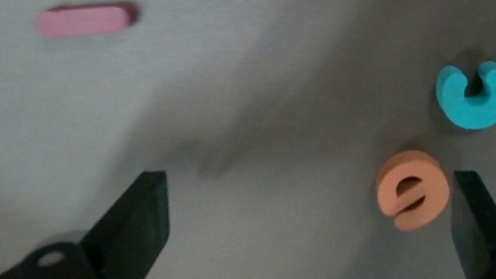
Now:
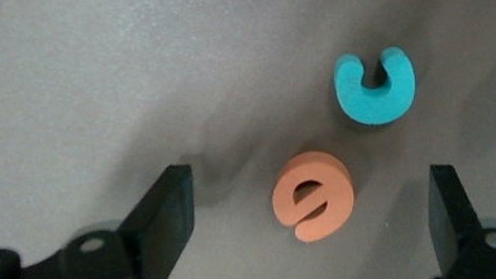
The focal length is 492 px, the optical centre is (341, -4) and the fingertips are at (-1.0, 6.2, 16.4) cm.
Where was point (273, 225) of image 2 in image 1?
[375, 214]
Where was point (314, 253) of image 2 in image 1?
[412, 241]
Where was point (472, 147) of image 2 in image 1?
out of view
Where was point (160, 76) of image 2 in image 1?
[278, 77]
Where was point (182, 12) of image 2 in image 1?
[305, 21]
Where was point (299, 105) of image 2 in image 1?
[404, 108]
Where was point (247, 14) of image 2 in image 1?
[364, 25]
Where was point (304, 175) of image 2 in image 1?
[407, 172]
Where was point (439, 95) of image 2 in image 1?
out of view
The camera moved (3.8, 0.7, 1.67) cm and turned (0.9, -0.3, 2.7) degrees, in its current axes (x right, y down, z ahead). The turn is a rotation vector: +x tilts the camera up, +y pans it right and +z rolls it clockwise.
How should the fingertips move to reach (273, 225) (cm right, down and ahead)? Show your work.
Match in image 1: (375, 214)
Lens distortion: small
With the camera's turn undone = (375, 214) rotated by (-0.9, 0.3, -2.7) degrees = (388, 221)
Parallax in x = 388 - 273 = 115 px
Pixels from centre = 388 - 341 = 47 px
Depth = (focal length × move right - pixels from centre × move ahead) / parallax = (492 × 3.8 - 47 × 1.67) / 115 = (1869.6 - 78.49) / 115 = 1791.11 / 115 = 15.6 cm
Right of the camera = (x - centre x) × depth / focal length = (273 - 341) × 15.6 / 492 = -2.2 cm
Down from the camera = (y - centre y) × depth / focal length = (225 - (-4)) × 15.6 / 492 = 7.3 cm
From the fingertips = (right, down, depth) - fingertips = (-2.2, 7.3, 15.6) - (-1.0, 6.2, 16.4) = (-1.2, 1.1, -0.8) cm
Between the fingers? yes
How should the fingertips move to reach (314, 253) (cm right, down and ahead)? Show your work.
Match in image 1: (412, 241)
Lens distortion: small
With the camera's turn undone = (412, 241) rotated by (-0.9, 0.3, -2.7) degrees = (427, 247)
Parallax in x = 427 - 314 = 113 px
Pixels from centre = 427 - 341 = 86 px
Depth = (focal length × move right - pixels from centre × move ahead) / parallax = (492 × 3.8 - 86 × 1.67) / 113 = (1869.6 - 143.62) / 113 = 1725.98 / 113 = 15.3 cm
Right of the camera = (x - centre x) × depth / focal length = (314 - 341) × 15.3 / 492 = -0.8 cm
Down from the camera = (y - centre y) × depth / focal length = (253 - (-4)) × 15.3 / 492 = 8.0 cm
From the fingertips = (right, down, depth) - fingertips = (-0.8, 8.0, 15.3) - (-1.0, 6.2, 16.4) = (0.2, 1.8, -1.1) cm
Between the fingers? maybe
